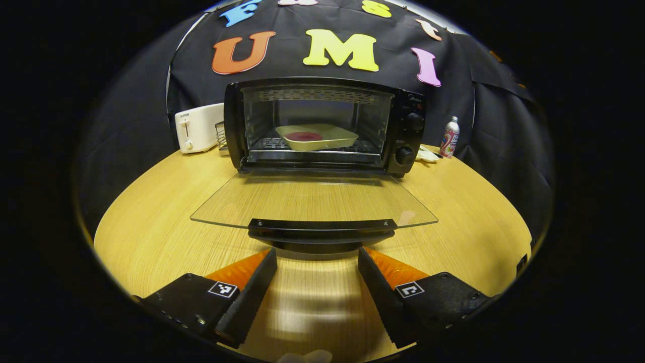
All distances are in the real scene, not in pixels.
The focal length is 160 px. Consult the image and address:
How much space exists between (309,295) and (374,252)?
71 millimetres

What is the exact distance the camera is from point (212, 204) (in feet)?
0.642

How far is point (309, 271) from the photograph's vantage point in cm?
12.9

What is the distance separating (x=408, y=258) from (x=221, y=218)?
22.7cm

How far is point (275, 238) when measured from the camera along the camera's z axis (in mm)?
126

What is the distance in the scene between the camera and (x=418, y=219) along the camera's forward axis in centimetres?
18.6

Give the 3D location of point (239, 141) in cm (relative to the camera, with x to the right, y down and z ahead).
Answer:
(-13.3, -8.1, 23.0)

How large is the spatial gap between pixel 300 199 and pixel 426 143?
757 millimetres

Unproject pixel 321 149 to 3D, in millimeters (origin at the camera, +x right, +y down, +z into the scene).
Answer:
(1, -66, 257)

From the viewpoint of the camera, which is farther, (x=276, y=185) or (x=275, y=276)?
(x=276, y=185)

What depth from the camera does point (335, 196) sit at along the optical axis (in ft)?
0.749

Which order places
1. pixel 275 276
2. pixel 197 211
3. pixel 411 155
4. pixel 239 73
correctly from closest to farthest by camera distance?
pixel 275 276 → pixel 197 211 → pixel 411 155 → pixel 239 73

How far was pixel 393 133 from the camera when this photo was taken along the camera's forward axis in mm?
218

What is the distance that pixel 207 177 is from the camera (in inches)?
10.24

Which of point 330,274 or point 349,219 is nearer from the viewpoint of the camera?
point 330,274

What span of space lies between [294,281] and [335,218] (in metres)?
0.098

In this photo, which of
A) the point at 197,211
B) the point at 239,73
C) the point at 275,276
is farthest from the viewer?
the point at 239,73

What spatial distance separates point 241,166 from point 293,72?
0.508 m

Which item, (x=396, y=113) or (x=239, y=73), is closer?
(x=396, y=113)

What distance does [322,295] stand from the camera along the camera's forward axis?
0.347 feet

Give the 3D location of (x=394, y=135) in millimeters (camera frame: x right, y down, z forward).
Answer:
(113, -87, 219)

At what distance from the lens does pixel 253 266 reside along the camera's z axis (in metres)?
0.101

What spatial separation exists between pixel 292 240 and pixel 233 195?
146mm
